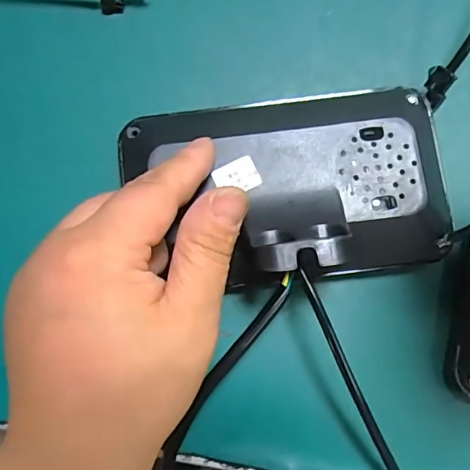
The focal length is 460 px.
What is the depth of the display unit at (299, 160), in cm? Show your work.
Edge pixels: (122, 183), (437, 145)
Real size: about 14.4 cm
Size in the image = sqrt((437 - 122)^2 + (183 - 145)^2) = 317 px
Depth = focal length * real size / size in the image = 460 * 14.4 / 317 = 20.9 cm
